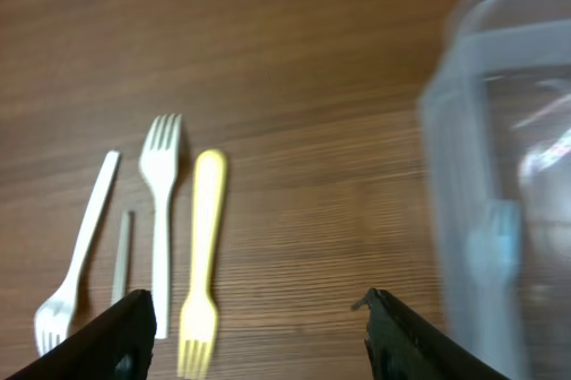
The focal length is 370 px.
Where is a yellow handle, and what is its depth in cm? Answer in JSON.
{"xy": [209, 182], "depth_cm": 27.5}
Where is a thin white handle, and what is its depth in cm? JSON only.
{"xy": [103, 182], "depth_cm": 29.1}
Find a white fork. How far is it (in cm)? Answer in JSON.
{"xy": [162, 147], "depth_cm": 27.9}
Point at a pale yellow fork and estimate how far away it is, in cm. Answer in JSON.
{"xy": [199, 313], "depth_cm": 26.4}
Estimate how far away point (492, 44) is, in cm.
21.0
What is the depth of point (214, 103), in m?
0.288
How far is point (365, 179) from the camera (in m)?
0.264
